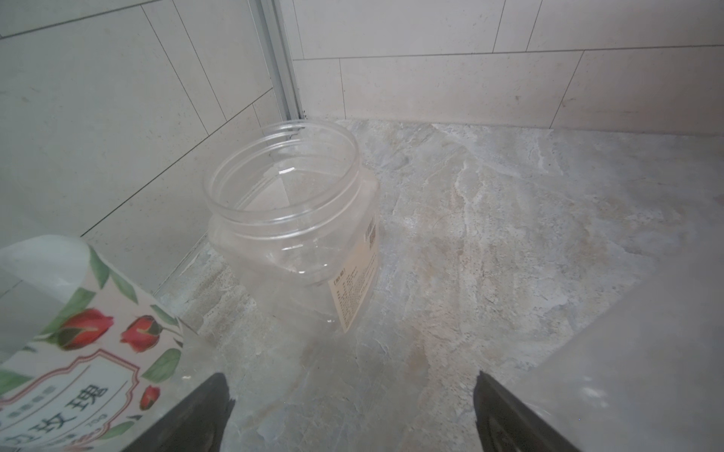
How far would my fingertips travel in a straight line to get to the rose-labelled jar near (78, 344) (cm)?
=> ~9.8 cm
